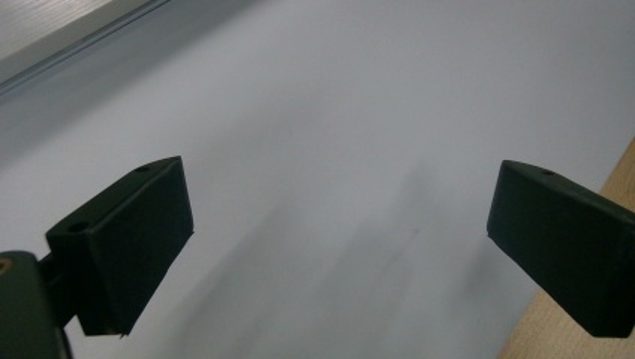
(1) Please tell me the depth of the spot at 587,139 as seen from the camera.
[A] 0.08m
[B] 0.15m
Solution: B
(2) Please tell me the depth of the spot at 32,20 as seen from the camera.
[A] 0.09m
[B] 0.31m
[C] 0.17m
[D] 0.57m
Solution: C
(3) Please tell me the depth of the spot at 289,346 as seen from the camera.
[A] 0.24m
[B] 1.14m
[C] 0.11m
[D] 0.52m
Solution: C
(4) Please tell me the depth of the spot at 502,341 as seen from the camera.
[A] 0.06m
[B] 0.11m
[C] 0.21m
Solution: B
